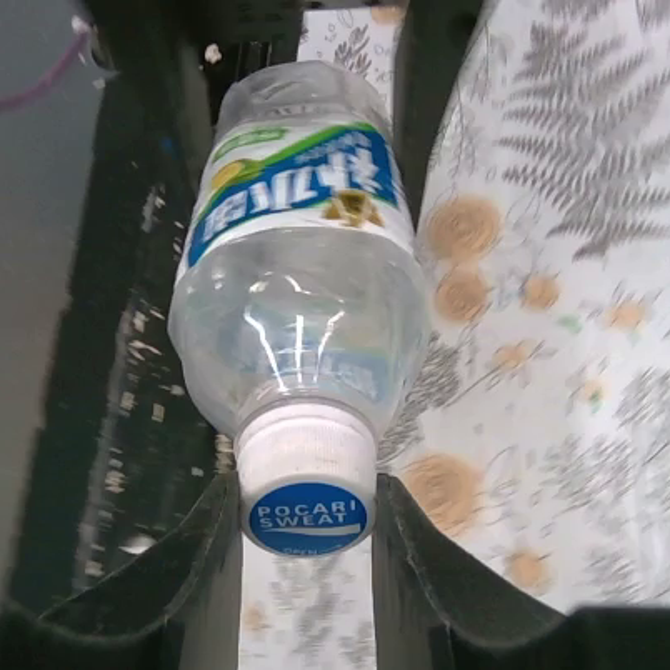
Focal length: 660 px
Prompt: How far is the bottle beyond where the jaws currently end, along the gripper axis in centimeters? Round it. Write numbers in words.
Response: three centimetres

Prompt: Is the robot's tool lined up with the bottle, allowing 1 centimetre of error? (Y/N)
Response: N

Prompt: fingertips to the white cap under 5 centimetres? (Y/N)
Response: Y

